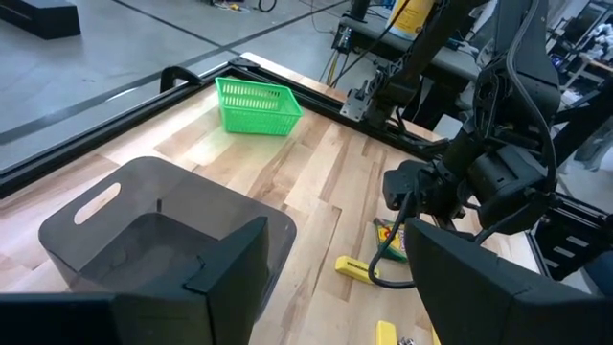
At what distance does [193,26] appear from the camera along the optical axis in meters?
3.093

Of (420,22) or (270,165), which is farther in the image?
(420,22)

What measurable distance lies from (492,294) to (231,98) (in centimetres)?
61.8

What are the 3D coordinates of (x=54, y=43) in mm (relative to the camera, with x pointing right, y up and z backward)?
(-1854, 958, -2231)

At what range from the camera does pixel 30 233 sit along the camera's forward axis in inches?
12.68

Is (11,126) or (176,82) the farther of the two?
(11,126)

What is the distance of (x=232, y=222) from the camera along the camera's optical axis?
0.363 meters

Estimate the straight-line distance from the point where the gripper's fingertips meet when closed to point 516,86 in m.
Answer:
0.290

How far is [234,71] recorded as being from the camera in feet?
2.424

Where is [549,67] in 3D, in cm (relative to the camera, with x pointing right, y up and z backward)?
(25.4, 11.4, -32.4)

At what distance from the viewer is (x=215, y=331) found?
0.206 ft

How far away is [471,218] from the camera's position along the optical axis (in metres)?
0.590

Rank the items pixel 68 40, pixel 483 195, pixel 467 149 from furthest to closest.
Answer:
pixel 68 40
pixel 467 149
pixel 483 195

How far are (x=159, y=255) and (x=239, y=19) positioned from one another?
3.923 metres

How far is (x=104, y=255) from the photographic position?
327mm

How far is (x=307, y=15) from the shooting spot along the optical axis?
446.7 cm

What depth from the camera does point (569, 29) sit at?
3.818 meters

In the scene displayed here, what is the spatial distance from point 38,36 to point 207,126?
2.607 meters

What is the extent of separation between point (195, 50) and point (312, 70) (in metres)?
1.112

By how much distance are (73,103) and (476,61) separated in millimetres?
2106

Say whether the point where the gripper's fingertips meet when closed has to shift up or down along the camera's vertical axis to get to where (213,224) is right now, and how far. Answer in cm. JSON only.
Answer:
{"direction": "down", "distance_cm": 4.0}

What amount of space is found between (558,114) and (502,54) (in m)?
0.342

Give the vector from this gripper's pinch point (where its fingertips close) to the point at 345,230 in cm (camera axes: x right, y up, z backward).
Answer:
(4.4, -6.4, -35.8)

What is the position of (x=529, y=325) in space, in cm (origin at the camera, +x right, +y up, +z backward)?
(3.9, -2.6, -5.4)

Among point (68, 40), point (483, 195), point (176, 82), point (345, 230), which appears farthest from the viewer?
point (68, 40)

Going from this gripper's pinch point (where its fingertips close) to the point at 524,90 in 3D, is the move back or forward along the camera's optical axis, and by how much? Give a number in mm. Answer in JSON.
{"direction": "forward", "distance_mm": 190}

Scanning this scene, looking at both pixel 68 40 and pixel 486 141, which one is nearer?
pixel 486 141
